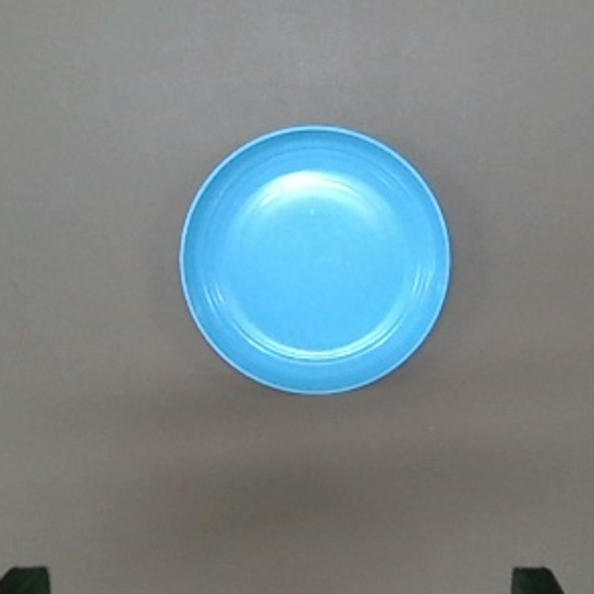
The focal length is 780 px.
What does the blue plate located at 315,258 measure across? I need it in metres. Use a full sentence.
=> The estimated width of the blue plate located at 315,258 is 0.197 m.
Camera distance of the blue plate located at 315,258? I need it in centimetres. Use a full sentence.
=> The distance from the camera to the blue plate located at 315,258 is 59.1 cm.
